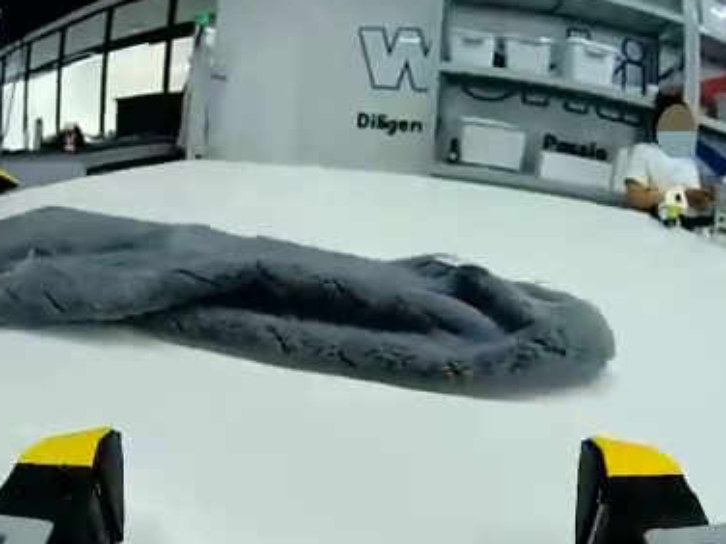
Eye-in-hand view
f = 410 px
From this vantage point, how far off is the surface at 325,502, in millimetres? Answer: 127 millimetres
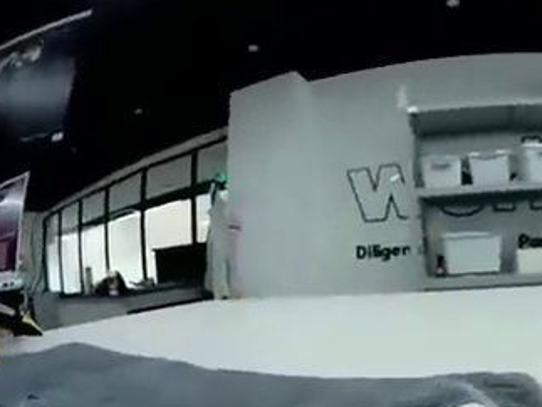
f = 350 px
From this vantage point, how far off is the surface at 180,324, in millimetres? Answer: 799 millimetres
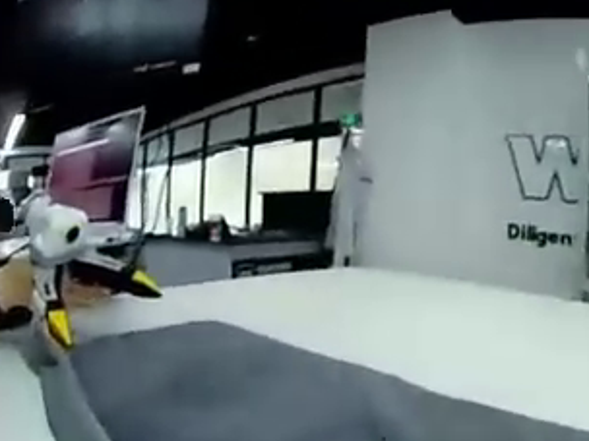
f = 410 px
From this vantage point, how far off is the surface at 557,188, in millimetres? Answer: 2220 millimetres
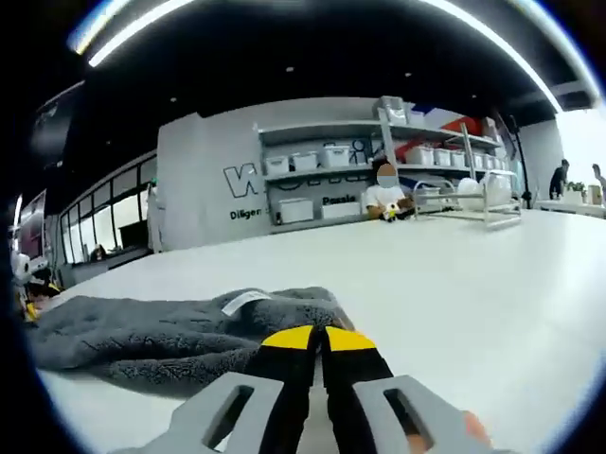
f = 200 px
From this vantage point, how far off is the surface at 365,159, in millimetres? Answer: 2717 millimetres
